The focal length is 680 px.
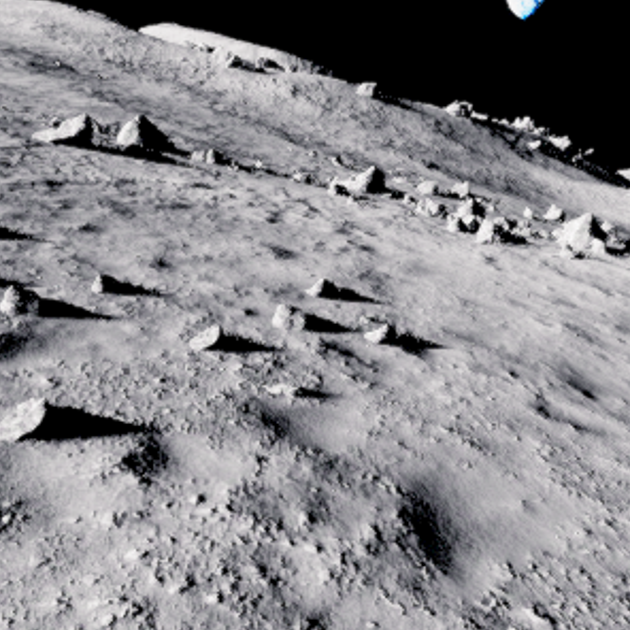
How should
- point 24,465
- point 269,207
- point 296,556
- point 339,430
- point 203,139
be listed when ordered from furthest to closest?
point 203,139, point 269,207, point 339,430, point 24,465, point 296,556

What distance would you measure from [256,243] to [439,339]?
5494mm

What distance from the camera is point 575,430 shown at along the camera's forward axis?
632 cm

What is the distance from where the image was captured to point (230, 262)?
11.2 metres

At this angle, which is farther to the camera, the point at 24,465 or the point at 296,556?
the point at 24,465

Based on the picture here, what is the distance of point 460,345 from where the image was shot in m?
8.52

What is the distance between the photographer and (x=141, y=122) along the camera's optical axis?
30473 millimetres

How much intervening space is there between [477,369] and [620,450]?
6.64ft

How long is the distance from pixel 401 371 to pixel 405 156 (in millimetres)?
71242

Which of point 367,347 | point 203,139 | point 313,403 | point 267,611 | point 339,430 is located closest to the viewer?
point 267,611

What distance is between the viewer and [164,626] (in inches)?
127

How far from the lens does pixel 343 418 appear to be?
19.2ft

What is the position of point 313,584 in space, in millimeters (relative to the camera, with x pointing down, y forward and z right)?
(1479, 3647, 6)

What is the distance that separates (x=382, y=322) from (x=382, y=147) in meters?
71.0

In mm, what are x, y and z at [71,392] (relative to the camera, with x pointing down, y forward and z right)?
(634, 5595, -1870)

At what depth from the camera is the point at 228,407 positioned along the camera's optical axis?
5732 millimetres

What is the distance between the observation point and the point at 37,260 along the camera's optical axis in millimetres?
9352

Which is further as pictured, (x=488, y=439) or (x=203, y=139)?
(x=203, y=139)

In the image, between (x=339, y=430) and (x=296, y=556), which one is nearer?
(x=296, y=556)

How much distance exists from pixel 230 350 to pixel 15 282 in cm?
284

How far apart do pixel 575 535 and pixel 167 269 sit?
7120mm

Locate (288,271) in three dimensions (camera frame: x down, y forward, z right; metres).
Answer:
(-0.66, 11.20, -0.36)

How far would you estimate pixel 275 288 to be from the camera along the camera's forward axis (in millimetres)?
9926
